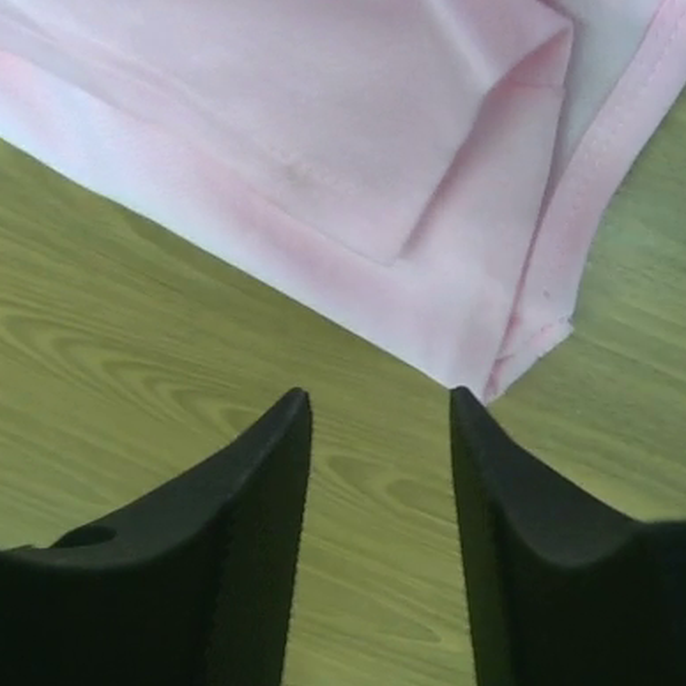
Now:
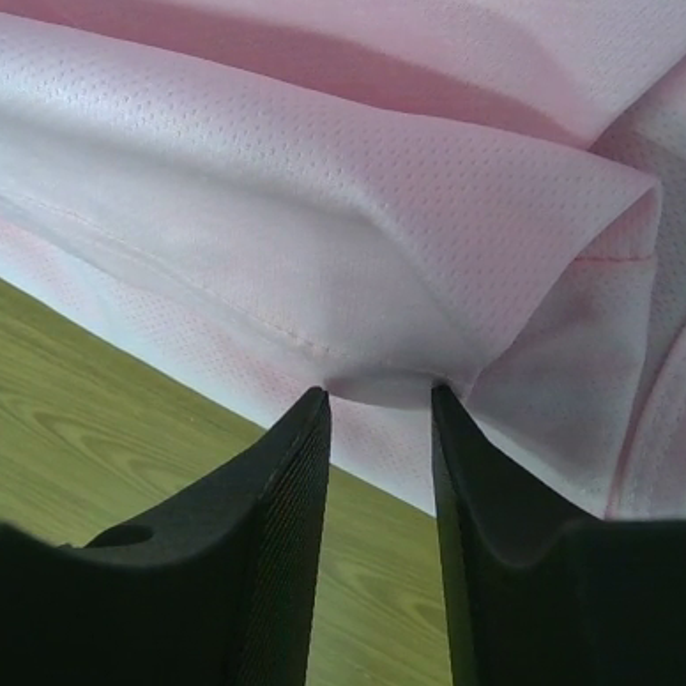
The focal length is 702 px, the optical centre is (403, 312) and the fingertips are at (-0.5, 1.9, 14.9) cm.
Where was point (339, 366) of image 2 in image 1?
[318, 188]
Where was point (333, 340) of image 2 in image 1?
[319, 160]
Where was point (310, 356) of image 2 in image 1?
[293, 175]
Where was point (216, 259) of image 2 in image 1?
[235, 78]
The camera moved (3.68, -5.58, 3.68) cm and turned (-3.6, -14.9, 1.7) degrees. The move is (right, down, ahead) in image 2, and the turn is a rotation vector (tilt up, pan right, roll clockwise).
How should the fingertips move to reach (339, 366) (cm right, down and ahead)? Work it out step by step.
Match in image 1: (318, 188)
Lens distortion: small
Without the rotation = (318, 188) rotated by (3.6, 14.9, -1.7) degrees = (497, 141)
Shift in y = 141 - 366 = -225 px
Pixels from centre = 141 - 312 = -171 px
Depth = (focal length × move down - pixels from centre × move ahead) / shift = (702 × (-5.58) - (-171) × 3.68) / (-225) = (-3917.16 - (-629.28)) / (-225) = -3287.88 / (-225) = 14.6 cm
Right of the camera = (x - centre x) × depth / focal length = (339 - 403) × 14.6 / 702 = -1.3 cm
Down from the camera = (y - centre y) × depth / focal length = (366 - 312) × 14.6 / 702 = 1.1 cm
Offset = (right, down, depth) - fingertips = (-1.3, 1.1, 14.6) - (-0.5, 1.9, 14.9) = (-0.8, -0.8, -0.3) cm
Would the fingertips close on that exact spot? yes
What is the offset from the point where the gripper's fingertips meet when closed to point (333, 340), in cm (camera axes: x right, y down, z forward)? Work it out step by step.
Match in image 1: (319, 160)
Lens distortion: small
Without the rotation = (319, 160) rotated by (3.6, 14.9, -1.7) degrees = (498, 112)
Shift in y = 112 - 340 = -228 px
Pixels from centre = 112 - 312 = -200 px
Depth = (focal length × move down - pixels from centre × move ahead) / shift = (702 × (-5.58) - (-200) × 3.68) / (-228) = (-3917.16 - (-736)) / (-228) = -3181.16 / (-228) = 14.0 cm
Right of the camera = (x - centre x) × depth / focal length = (333 - 403) × 14.0 / 702 = -1.4 cm
Down from the camera = (y - centre y) × depth / focal length = (340 - 312) × 14.0 / 702 = 0.6 cm
Offset = (right, down, depth) - fingertips = (-1.4, 0.6, 14.0) - (-0.5, 1.9, 14.9) = (-0.9, -1.3, -0.9) cm
Would the fingertips close on that exact spot? maybe
